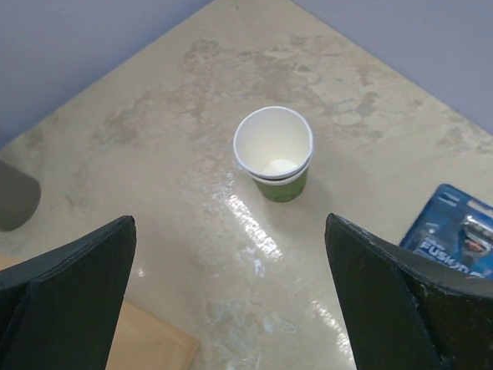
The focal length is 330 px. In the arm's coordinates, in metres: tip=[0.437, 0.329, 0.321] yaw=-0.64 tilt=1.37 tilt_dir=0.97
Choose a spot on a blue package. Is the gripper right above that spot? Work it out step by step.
Blue package: pixel (451, 232)
Spot straight below the gripper: (278, 307)
Error right in the picture ~ 0.215 m
Error up in the picture ~ 0.079 m
Picture right, in the arm's axes = (cos(yaw), sin(yaw)) = (cos(-0.64), sin(-0.64)) = (0.802, -0.597)
Picture up, in the arm's axes = (-sin(yaw), cos(yaw)) = (0.597, 0.802)
Move = error right * picture right + error up * picture up = 0.215 * (0.802, -0.597) + 0.079 * (0.597, 0.802) = (0.220, -0.065) m
New position = tip + move = (0.437, 0.329) + (0.220, -0.065) = (0.657, 0.264) m
Length of the move = sqrt(0.220**2 + (-0.065)**2) = 0.229 m
Lined up (within 0.02 m)? 0.229 >= 0.02, so no
